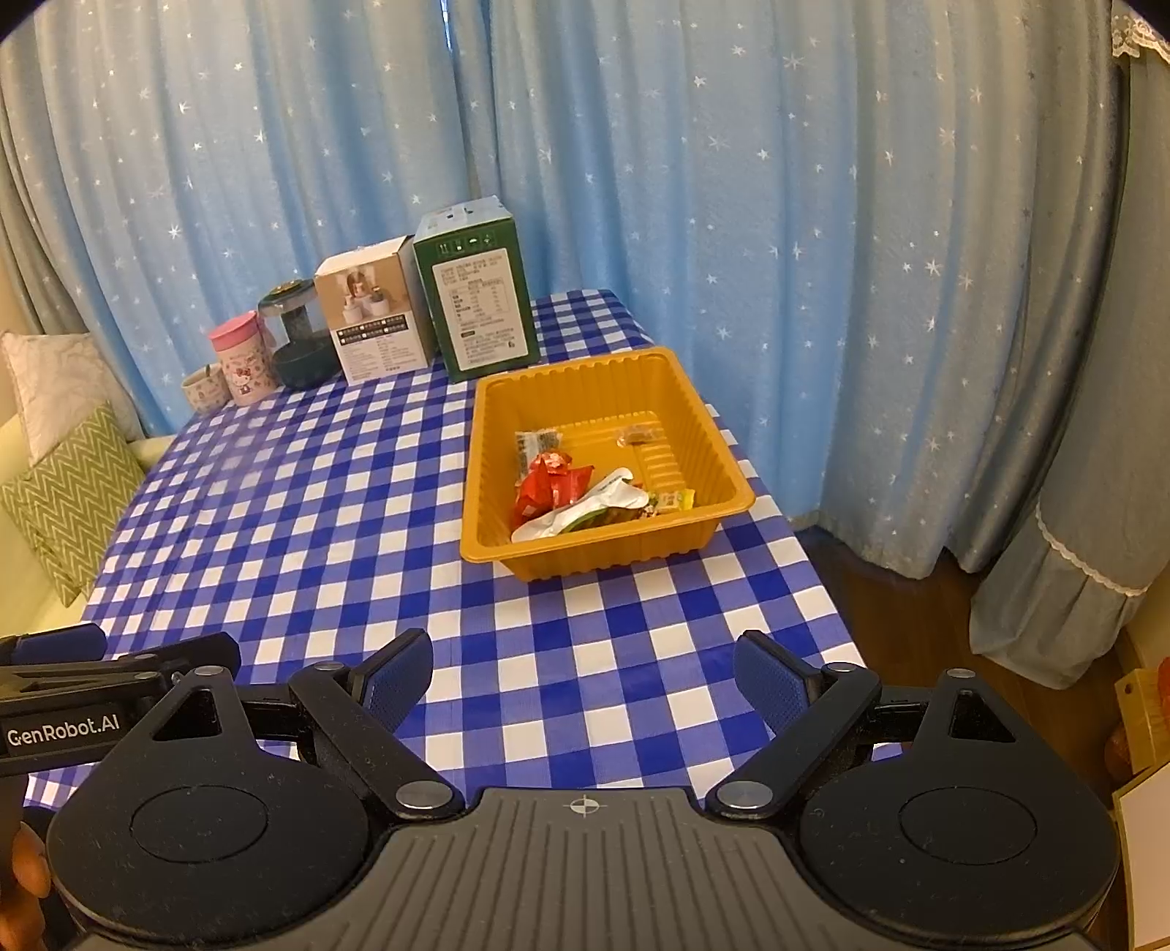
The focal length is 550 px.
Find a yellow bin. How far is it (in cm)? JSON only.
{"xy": [591, 397], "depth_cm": 58.1}
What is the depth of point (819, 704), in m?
0.076
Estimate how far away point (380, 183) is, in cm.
86.5
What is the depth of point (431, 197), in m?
0.772
